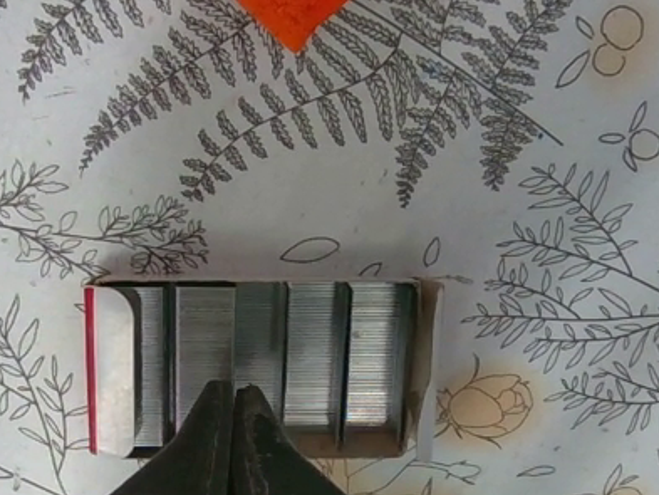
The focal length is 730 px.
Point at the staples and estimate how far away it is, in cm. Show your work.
Position in the image: (317, 361)
Edges: (311, 432), (317, 285)
Size in pixels = √((317 - 311)² + (432 - 285)²) = 147 px
Physical size ≈ 3.2 cm
Distance = focal length · physical size / size in pixels = 730 · 3.2 / 147 = 15.9 cm
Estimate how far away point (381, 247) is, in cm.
15.5
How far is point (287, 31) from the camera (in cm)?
13.6
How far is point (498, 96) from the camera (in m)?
0.147
